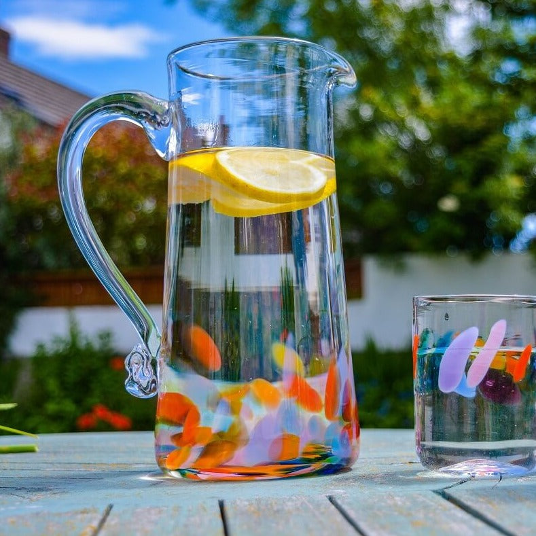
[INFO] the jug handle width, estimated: 6.8 cm
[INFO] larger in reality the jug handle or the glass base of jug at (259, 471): the jug handle
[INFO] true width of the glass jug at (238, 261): 13.5 cm
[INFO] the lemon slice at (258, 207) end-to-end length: 6.7 cm
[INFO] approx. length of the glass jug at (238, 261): 24.0 cm
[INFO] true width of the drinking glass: 6.4 cm
